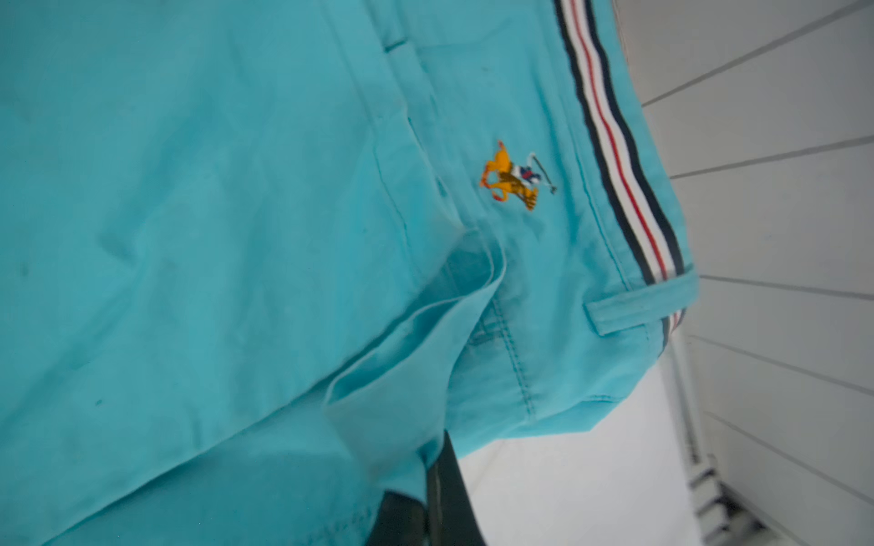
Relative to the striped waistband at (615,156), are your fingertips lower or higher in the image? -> Lower
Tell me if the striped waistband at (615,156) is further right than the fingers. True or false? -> True
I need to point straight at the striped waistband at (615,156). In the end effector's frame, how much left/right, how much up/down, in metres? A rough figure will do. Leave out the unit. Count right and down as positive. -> (0.08, -0.07)
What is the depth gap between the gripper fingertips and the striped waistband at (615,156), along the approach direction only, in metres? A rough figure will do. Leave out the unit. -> 0.08
